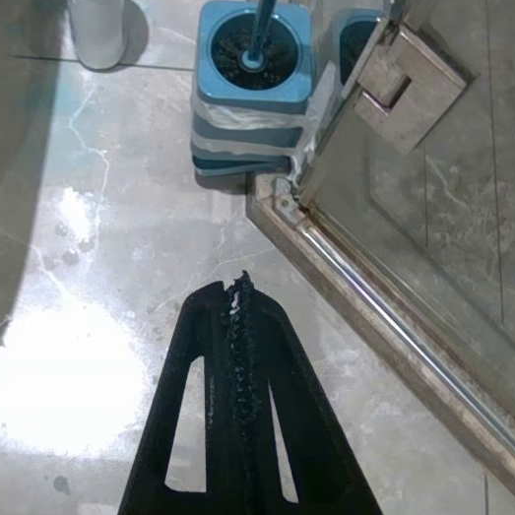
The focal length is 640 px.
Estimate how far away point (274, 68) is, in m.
0.563
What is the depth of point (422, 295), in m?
0.593
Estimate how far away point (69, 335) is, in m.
0.669
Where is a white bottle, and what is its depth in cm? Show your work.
Location: (97, 27)
Edge pixels: (70, 25), (122, 24)
Size in pixels = √((122 - 70)² + (25 - 24)²) = 52 px
Physical size ≈ 5.4 cm
Depth = focal length · physical size / size in pixels = 640 · 5.4 / 52 = 66.5 cm
